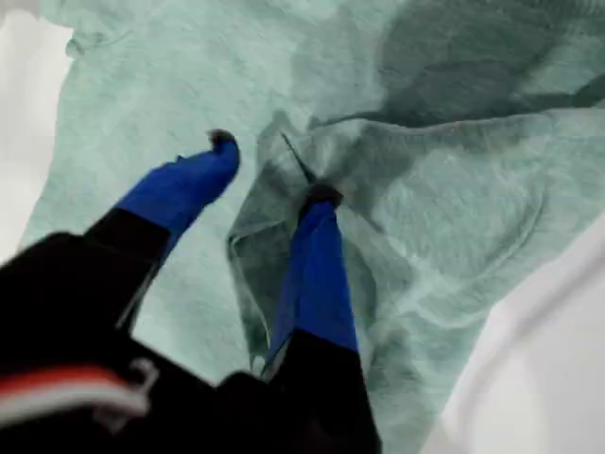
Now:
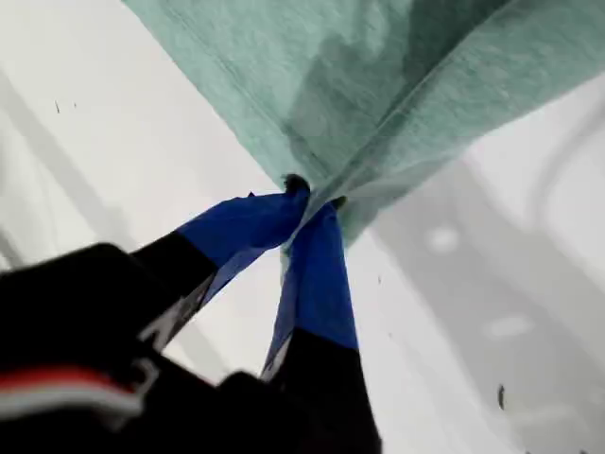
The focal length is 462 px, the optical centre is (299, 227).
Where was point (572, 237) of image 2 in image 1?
out of view
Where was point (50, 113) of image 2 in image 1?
out of view
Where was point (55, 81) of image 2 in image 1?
out of view
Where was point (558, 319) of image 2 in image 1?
out of view
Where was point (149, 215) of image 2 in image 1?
out of view
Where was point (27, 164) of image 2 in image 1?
out of view
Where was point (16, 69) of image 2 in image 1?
out of view
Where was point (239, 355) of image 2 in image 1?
out of view
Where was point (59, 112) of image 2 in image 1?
out of view
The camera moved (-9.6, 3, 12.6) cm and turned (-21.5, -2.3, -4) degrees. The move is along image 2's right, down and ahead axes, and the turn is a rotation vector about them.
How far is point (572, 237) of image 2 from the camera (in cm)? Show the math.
In image 1: out of view, so can't triangulate
Estimated depth: about 15.9 cm
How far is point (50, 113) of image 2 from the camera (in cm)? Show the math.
In image 1: out of view, so can't triangulate
Estimated depth: about 29.8 cm
